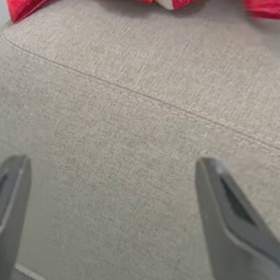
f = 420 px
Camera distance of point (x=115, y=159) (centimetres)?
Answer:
Around 30.1 cm
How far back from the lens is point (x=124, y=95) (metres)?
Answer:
Around 0.304 m
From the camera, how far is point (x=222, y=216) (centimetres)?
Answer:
Around 8.9 cm
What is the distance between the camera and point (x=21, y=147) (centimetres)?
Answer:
Around 32.8 cm
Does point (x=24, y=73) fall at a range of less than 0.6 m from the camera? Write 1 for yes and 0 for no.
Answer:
1
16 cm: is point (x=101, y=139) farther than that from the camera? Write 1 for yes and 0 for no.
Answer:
1
